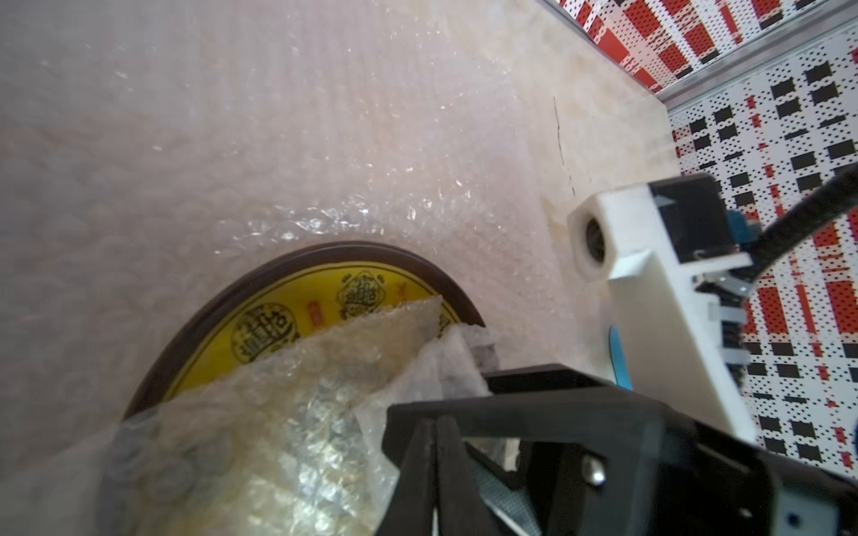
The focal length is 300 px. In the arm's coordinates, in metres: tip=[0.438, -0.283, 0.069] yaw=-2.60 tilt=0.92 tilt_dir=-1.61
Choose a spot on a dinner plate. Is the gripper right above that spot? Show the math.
Dinner plate: pixel (296, 300)
Where the gripper would land: (400, 423)
Gap right in the image ≈ -0.035 m
Gap up in the image ≈ 0.042 m
Image right, in the arm's axes = (cos(yaw), sin(yaw)) = (cos(-2.60), sin(-2.60)) = (-0.857, -0.516)
Image up, in the arm's axes = (-sin(yaw), cos(yaw)) = (0.516, -0.857)
Move = gap right × image right + gap up × image up = -0.035 × (-0.857, -0.516) + 0.042 × (0.516, -0.857) = (0.052, -0.018) m
Goal = tip + move = (0.438, -0.283) + (0.052, -0.018) = (0.490, -0.301) m
Distance to move = √(0.052² + (-0.018)²) = 0.055 m
Lined up (within 0.02 m)? 0.055 ≥ 0.02, so no
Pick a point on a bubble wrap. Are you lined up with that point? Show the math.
Bubble wrap: pixel (372, 138)
Where the gripper would land: (400, 423)
Gap right in the image ≈ -0.005 m
Gap up in the image ≈ 0.127 m
Image right, in the arm's axes = (cos(yaw), sin(yaw)) = (cos(-2.60), sin(-2.60)) = (-0.857, -0.516)
Image up, in the arm's axes = (-sin(yaw), cos(yaw)) = (0.516, -0.857)
Move = gap right × image right + gap up × image up = -0.005 × (-0.857, -0.516) + 0.127 × (0.516, -0.857) = (0.070, -0.106) m
Goal = tip + move = (0.438, -0.283) + (0.070, -0.106) = (0.508, -0.389) m
Distance to move = √(0.070² + (-0.106)²) = 0.127 m
Lined up (within 0.02 m)? 0.127 ≥ 0.02, so no
